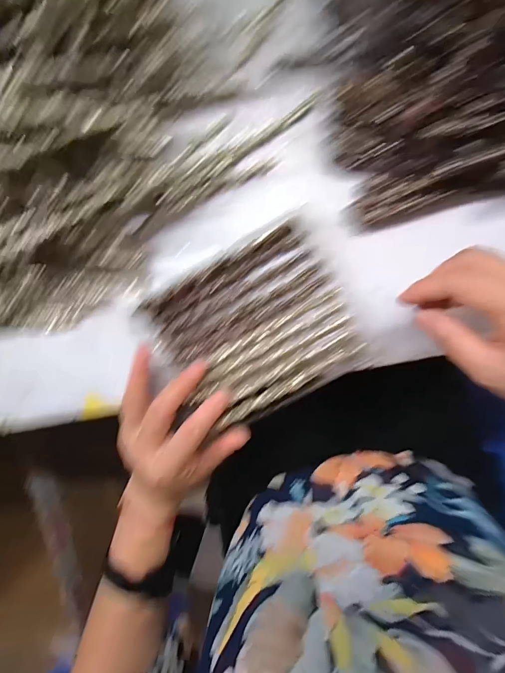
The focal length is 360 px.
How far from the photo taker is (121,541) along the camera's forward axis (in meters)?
0.347

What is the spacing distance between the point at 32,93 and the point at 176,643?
468 mm

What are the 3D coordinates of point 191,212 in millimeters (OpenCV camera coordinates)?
(-52, -107, 309)

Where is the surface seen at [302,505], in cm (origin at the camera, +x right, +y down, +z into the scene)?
(4.3, 14.6, 30.8)

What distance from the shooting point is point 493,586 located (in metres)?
0.196

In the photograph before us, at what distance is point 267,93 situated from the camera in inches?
11.93

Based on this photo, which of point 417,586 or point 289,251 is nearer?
point 417,586

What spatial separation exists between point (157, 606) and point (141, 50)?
1.585 feet

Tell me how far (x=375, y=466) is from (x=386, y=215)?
216 mm

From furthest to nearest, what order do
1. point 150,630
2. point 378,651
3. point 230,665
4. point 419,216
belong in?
point 150,630
point 419,216
point 230,665
point 378,651

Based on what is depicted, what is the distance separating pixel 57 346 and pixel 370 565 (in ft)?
1.014

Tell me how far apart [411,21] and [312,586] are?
0.370 m

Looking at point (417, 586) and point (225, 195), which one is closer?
point (417, 586)

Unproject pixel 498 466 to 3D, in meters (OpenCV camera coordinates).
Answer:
(0.324, 0.172, 0.472)

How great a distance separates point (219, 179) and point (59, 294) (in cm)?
17.5

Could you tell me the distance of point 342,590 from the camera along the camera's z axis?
218mm

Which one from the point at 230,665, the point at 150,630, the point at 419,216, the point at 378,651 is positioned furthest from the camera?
the point at 150,630

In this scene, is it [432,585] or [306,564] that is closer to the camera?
[432,585]

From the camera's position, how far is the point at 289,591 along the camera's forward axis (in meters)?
0.227

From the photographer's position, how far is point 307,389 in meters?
0.308

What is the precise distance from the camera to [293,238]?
30.3 centimetres

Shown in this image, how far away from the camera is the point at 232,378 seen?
31.0cm

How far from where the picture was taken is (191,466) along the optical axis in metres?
0.309
